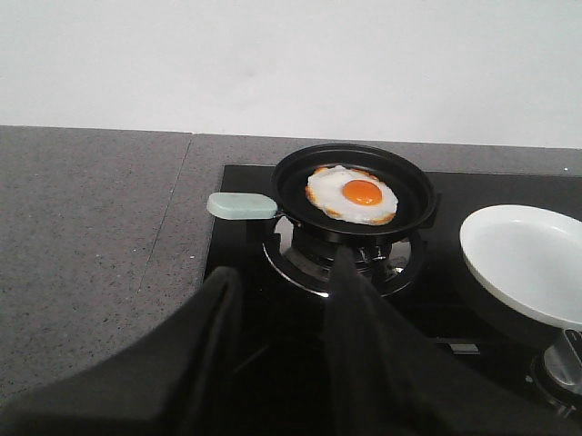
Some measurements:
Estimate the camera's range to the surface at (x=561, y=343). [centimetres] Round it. Approximately 37 cm.
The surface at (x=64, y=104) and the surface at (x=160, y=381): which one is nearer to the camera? Closer: the surface at (x=160, y=381)
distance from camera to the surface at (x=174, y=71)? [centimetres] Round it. Looks like 65 cm.
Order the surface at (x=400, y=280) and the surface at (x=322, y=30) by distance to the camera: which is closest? The surface at (x=400, y=280) is nearer the lens.
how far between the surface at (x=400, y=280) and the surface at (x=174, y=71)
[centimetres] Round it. roughly 44 cm
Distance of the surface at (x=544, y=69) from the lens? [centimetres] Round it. Somewhere near 67 cm.
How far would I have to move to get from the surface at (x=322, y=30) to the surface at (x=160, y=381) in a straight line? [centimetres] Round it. Best guess: 62 cm.
